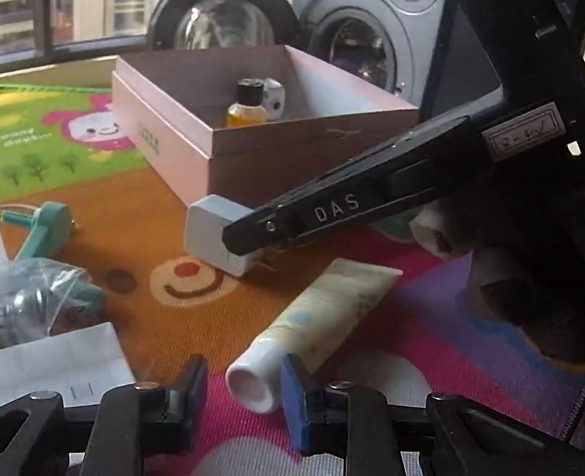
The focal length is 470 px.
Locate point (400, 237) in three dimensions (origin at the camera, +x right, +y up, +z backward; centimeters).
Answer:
(7.7, 0.1, -33.3)

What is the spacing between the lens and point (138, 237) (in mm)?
283

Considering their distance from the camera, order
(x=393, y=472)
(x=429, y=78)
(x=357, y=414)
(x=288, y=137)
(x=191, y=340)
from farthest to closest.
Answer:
1. (x=429, y=78)
2. (x=288, y=137)
3. (x=191, y=340)
4. (x=357, y=414)
5. (x=393, y=472)

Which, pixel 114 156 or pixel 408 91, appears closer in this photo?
pixel 114 156

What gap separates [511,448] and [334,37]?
4.950 feet

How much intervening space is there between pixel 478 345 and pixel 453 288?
0.051m

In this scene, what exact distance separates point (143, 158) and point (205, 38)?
123.7cm

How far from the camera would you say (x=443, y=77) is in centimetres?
112.2

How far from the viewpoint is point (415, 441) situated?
0.092 m

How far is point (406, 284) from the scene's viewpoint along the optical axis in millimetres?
288

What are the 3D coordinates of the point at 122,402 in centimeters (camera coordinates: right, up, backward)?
(-3.4, -3.3, -8.6)

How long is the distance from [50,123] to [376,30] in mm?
1066

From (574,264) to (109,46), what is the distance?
210.3 cm

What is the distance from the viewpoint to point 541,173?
145mm

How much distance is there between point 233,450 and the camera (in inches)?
7.04

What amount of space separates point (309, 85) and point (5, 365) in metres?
0.398

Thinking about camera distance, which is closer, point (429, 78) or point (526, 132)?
point (526, 132)

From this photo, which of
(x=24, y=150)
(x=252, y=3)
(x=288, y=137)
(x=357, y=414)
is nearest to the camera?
(x=357, y=414)

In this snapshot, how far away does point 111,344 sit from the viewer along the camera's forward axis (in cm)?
18.3

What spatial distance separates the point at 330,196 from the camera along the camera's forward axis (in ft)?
0.519

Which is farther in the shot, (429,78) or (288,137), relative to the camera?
(429,78)

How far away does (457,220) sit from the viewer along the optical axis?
17.2 centimetres

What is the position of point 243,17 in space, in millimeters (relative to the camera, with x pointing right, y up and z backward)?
(-144, 708, -1398)
